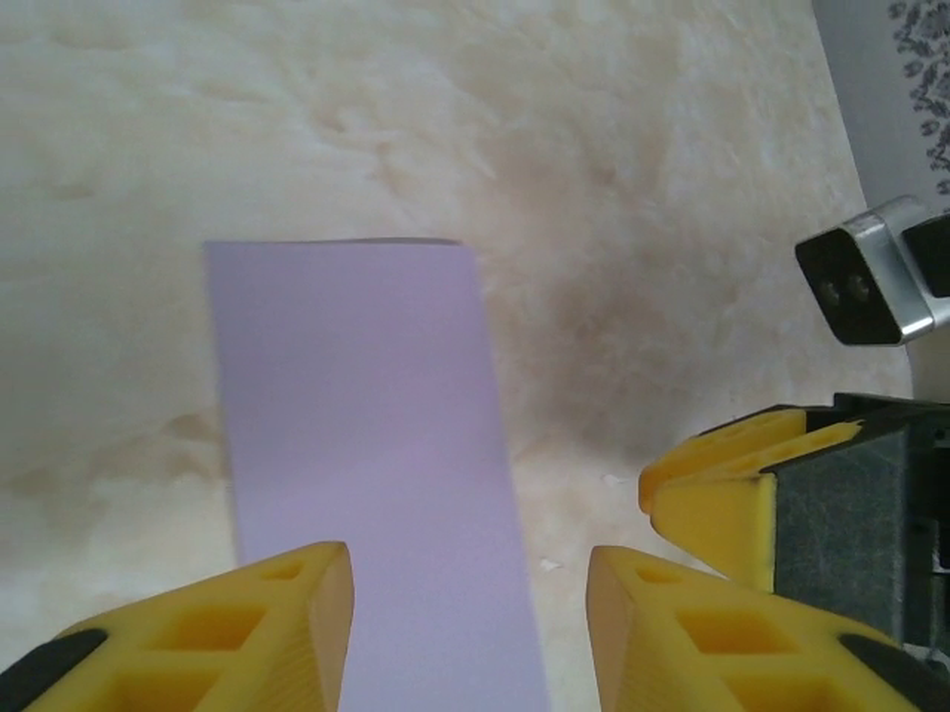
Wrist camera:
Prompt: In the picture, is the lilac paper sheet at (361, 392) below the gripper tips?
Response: no

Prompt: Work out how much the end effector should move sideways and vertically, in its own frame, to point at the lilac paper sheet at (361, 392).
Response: 36 millimetres left, 23 millimetres down

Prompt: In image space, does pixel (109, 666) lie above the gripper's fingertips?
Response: no

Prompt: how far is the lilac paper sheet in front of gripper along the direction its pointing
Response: 101 millimetres

